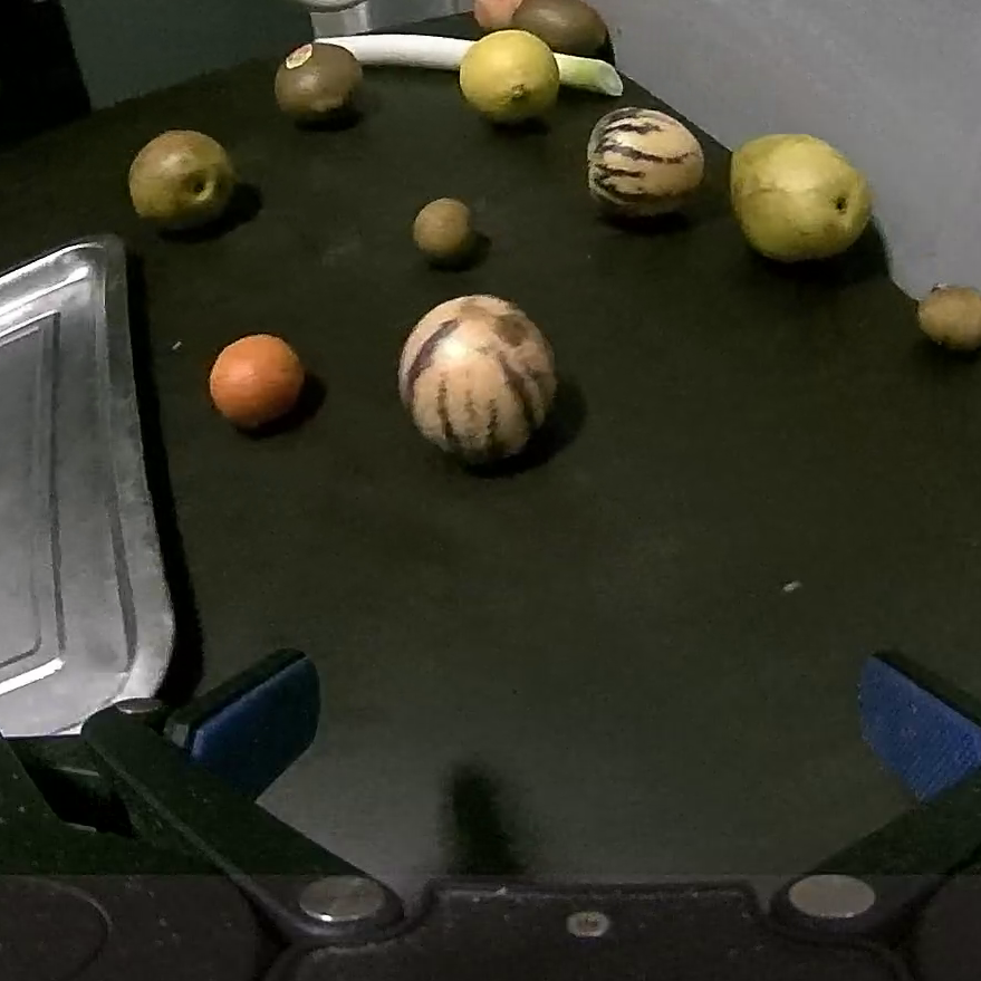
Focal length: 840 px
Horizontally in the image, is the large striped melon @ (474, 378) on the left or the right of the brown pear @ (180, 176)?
Right.
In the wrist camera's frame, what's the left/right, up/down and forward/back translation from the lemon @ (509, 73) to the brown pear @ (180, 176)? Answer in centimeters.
Left 16.0 centimeters, down 7.1 centimeters, back 6.0 centimeters.
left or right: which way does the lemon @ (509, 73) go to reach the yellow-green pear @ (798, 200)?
Right.
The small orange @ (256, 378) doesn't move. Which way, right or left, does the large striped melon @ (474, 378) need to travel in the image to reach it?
Left.
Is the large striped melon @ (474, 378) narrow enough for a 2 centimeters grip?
No.
